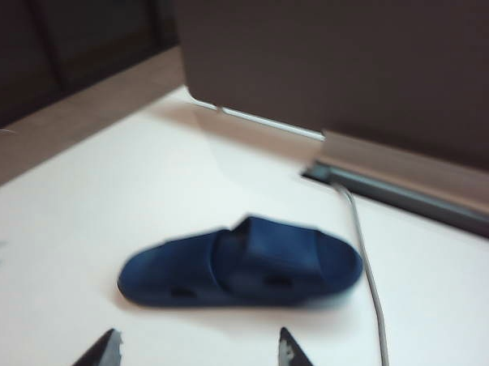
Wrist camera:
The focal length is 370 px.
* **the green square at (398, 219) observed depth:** green square not found
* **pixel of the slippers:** (242, 263)
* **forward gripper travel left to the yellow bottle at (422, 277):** not in this picture
